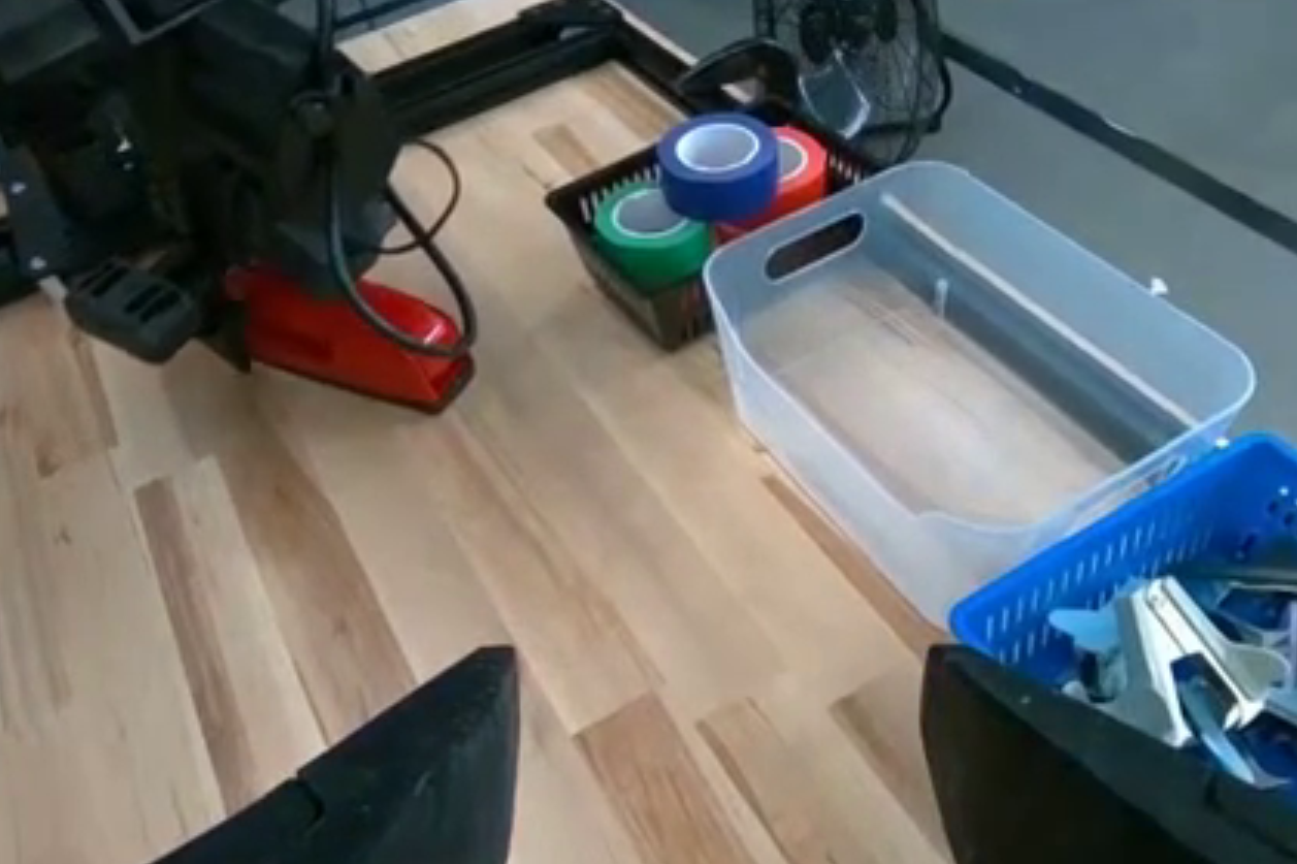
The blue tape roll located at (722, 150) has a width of 5.8 cm.
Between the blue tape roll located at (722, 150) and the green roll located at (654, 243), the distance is 7.0 cm.
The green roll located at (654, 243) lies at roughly 50.9 cm from the camera.
